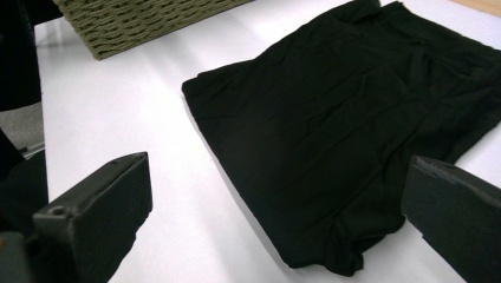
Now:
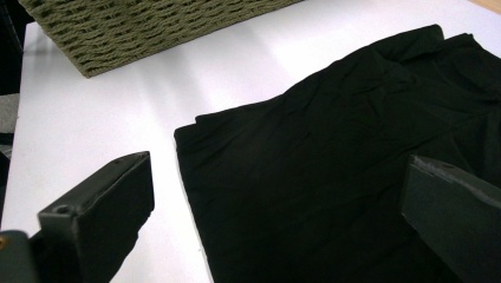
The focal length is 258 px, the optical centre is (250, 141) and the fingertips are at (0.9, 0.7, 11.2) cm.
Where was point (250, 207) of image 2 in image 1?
[247, 123]
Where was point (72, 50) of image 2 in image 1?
[87, 34]
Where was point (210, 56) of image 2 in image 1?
[203, 36]
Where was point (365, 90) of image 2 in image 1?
[326, 42]
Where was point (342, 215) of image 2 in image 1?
[315, 120]
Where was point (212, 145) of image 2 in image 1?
[213, 89]
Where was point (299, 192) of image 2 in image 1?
[283, 111]
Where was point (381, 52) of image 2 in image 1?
[336, 16]
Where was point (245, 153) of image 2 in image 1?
[239, 91]
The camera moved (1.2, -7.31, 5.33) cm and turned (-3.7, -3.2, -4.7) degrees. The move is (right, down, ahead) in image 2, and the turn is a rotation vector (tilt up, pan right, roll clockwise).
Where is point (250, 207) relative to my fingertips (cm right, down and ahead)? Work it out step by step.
In image 1: (247, 123)
Lens distortion: small
With the camera's turn undone = (247, 123) rotated by (3.7, 3.2, 4.7) degrees = (264, 107)
Parallax in y = 107 - 207 = -100 px
Pixels from centre = 107 - 141 = -34 px
Depth = (focal length * move down - pixels from centre * move ahead) / parallax = (258 * (-7.31) - (-34) * 5.33) / (-100) = (-1885.98 - (-181.22)) / (-100) = -1704.76 / (-100) = 17.0 cm
Right of the camera = (x - centre x) * depth / focal length = (250 - 250) * 17.0 / 258 = 0.0 cm
Down from the camera = (y - centre y) * depth / focal length = (207 - 141) * 17.0 / 258 = 4.3 cm
Offset = (right, down, depth) - fingertips = (0.0, 4.3, 17.0) - (0.9, 0.7, 11.2) = (-0.9, 3.6, 5.8) cm
If I closed now, would that point be between the fingertips? no
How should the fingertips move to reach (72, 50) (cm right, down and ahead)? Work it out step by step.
In image 1: (87, 34)
Lens distortion: small
With the camera's turn undone = (87, 34) rotated by (3.7, 3.2, 4.7) degrees = (112, 5)
Parallax in y = 5 - 50 = -45 px
Pixels from centre = 5 - 141 = -136 px
Depth = (focal length * move down - pixels from centre * move ahead) / parallax = (258 * (-7.31) - (-136) * 5.33) / (-45) = (-1885.98 - (-724.88)) / (-45) = -1161.1 / (-45) = 25.8 cm
Right of the camera ~ -18.0 cm
Down from the camera ~ -9.3 cm
Offset = (right, down, depth) - fingertips = (-18.0, -9.3, 25.8) - (0.9, 0.7, 11.2) = (-18.9, -10.0, 14.6) cm
If I closed now, would that point be between the fingertips? no
